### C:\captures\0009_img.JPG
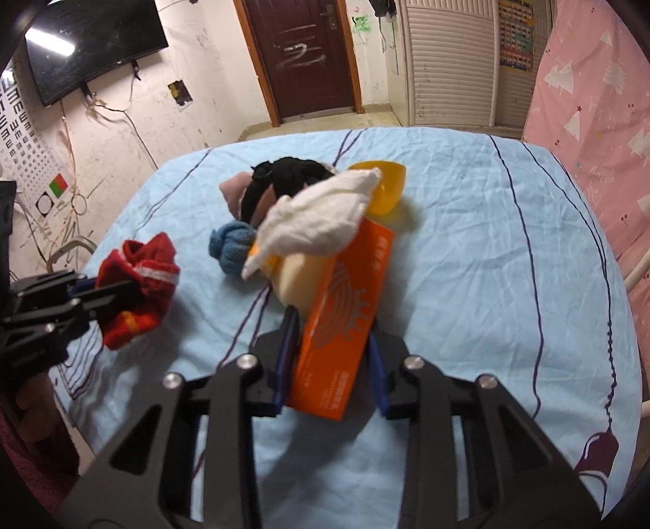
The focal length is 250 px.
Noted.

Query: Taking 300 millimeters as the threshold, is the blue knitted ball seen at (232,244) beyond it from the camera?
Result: nope
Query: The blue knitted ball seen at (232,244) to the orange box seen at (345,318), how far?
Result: 88 millimeters
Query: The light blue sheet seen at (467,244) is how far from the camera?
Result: 146 millimeters
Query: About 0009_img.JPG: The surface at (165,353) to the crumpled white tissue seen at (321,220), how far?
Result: 136 millimeters
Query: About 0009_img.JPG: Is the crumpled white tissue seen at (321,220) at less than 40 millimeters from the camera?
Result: nope
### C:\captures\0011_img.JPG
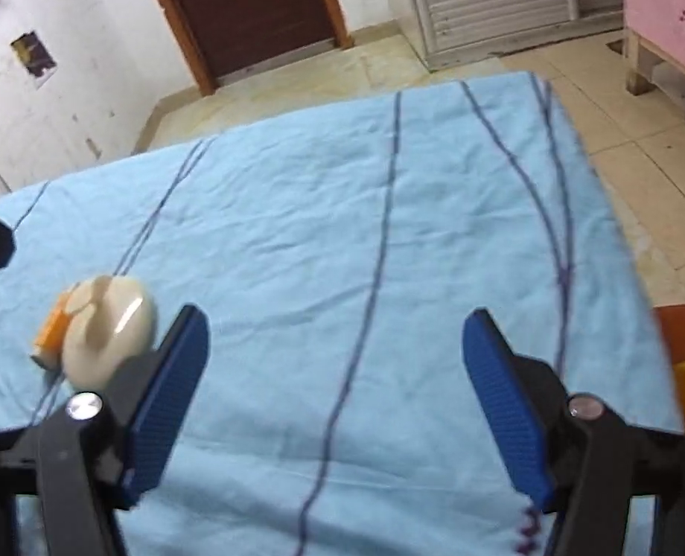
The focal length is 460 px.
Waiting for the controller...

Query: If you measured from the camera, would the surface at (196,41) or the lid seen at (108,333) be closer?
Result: the lid seen at (108,333)
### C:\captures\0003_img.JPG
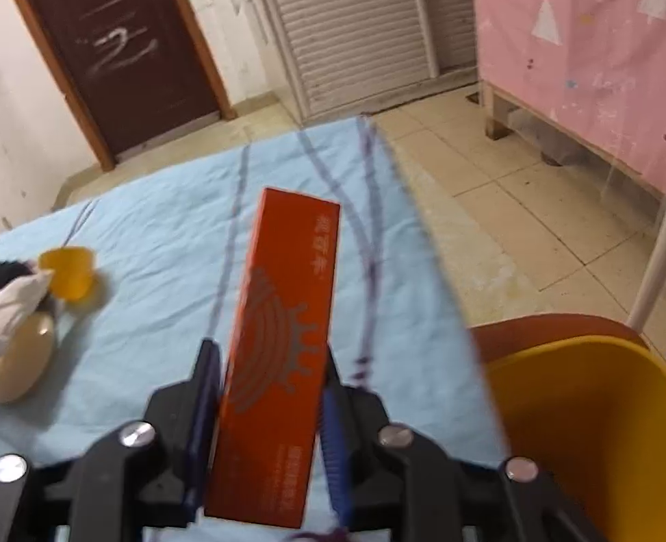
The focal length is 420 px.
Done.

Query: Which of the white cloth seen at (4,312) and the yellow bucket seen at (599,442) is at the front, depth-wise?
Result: the white cloth
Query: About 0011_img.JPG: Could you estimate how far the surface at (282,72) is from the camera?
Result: 2284 millimeters
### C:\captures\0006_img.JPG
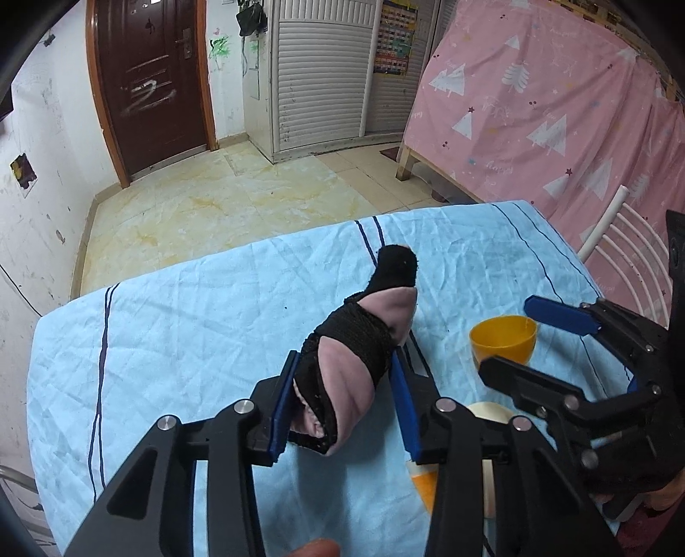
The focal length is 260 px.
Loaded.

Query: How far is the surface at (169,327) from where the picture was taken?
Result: 136 millimeters
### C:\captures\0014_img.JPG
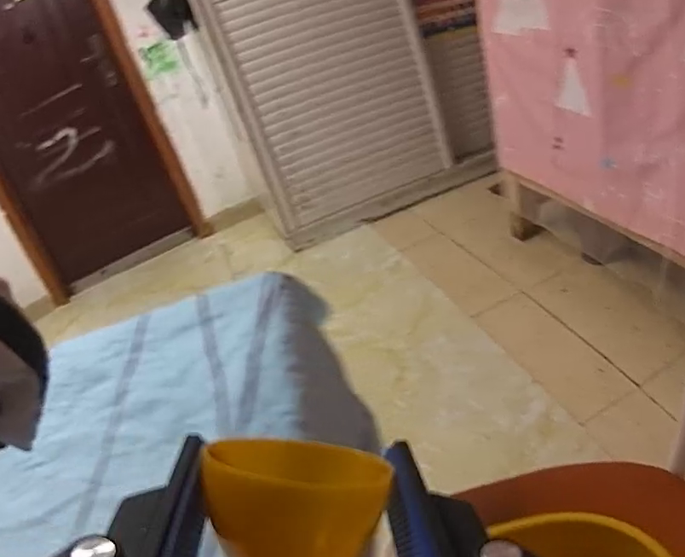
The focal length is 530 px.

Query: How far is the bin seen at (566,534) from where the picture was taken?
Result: 274 millimeters
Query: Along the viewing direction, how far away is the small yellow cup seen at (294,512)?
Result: 95 millimeters
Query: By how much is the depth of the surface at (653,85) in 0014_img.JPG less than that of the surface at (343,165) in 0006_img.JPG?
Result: 721 millimeters
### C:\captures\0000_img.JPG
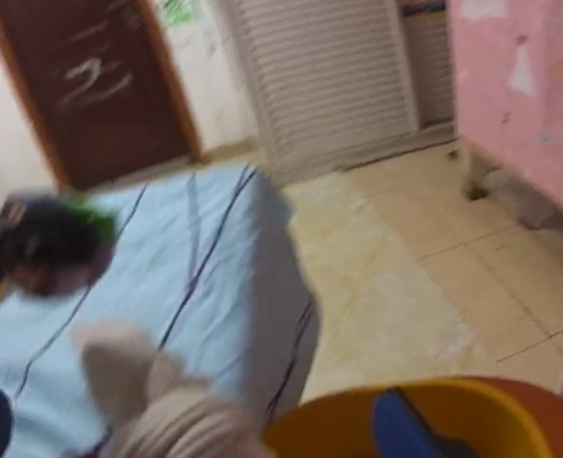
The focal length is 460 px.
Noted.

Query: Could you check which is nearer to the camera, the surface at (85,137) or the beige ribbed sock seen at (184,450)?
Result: the beige ribbed sock seen at (184,450)
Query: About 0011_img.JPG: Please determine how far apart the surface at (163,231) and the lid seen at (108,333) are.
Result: 93 millimeters
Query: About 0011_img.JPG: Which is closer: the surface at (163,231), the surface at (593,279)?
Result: the surface at (593,279)
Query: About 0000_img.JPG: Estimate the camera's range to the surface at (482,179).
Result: 1682 millimeters
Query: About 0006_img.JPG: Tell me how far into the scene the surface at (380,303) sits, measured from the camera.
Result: 113 millimeters
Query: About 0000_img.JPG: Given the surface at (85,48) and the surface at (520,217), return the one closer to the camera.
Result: the surface at (520,217)
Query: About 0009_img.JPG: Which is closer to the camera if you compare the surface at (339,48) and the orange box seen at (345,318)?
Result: the orange box seen at (345,318)
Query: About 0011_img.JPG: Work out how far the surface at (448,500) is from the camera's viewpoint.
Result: 138 millimeters
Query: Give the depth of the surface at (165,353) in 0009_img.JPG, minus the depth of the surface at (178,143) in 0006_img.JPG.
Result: -1429 millimeters
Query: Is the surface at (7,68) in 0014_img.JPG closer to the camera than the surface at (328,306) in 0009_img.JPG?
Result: nope
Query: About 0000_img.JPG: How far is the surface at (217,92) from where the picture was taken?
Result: 2499 millimeters
